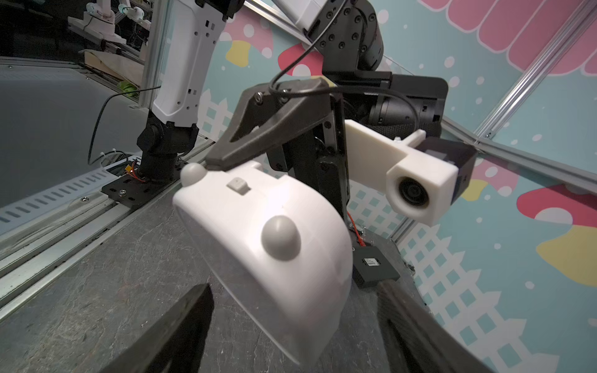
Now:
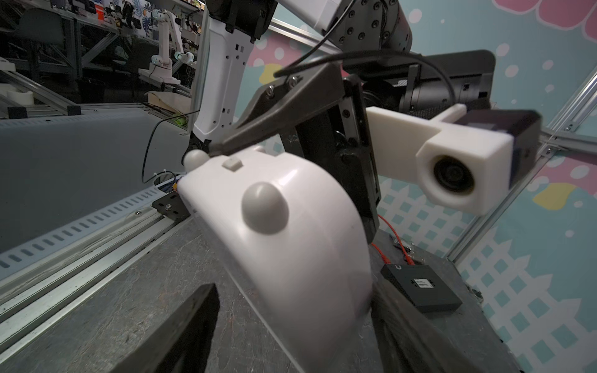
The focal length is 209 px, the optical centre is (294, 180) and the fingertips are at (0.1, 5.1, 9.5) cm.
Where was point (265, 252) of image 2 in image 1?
[283, 274]
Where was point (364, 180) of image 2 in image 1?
[339, 185]
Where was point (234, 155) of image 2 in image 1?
[234, 172]
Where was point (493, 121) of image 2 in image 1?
[445, 151]
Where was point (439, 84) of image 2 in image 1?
[403, 102]
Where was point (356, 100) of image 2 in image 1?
[337, 113]
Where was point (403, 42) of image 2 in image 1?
[376, 55]
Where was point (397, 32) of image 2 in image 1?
[373, 47]
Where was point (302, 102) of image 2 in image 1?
[295, 120]
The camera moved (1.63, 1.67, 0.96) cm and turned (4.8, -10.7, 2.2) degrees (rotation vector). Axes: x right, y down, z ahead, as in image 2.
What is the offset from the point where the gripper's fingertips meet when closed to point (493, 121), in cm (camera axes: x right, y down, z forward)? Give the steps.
Match in image 1: (445, 151)
Lens distortion: small
With the camera's turn undone = (445, 151) rotated by (-4.8, 10.7, -2.2) degrees = (511, 158)
Disparity in y = 158 - 121 = 37 px
Pixels from centre = 158 - 180 = -22 px
Depth = (focal length * move down - pixels from centre * move ahead) / disparity = (209 * 1.67 - (-22) * 0.96) / 37 = (349.03 - (-21.12)) / 37 = 370.15 / 37 = 10.0 cm
Right of the camera ~ 9.6 cm
Down from the camera ~ -2.6 cm
Offset = (right, down, depth) - fingertips = (9.6, -2.6, 10.0) - (0.1, 5.1, 9.5) = (9.5, -7.7, 0.5) cm
Between the fingers? no
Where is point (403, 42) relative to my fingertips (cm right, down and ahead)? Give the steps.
Match in image 1: (376, 55)
Lens distortion: small
With the camera's turn undone = (376, 55) rotated by (-4.8, 10.7, -2.2) degrees = (415, 64)
Disparity in y = 64 - 42 = 22 px
Pixels from centre = 64 - 180 = -116 px
Depth = (focal length * move down - pixels from centre * move ahead) / disparity = (209 * 1.67 - (-116) * 0.96) / 22 = (349.03 - (-111.36)) / 22 = 460.39 / 22 = 20.9 cm
Right of the camera ~ 11.0 cm
Down from the camera ~ -12.9 cm
Offset = (right, down, depth) - fingertips = (11.0, -12.9, 20.9) - (0.1, 5.1, 9.5) = (10.9, -18.0, 11.4) cm
Between the fingers? no
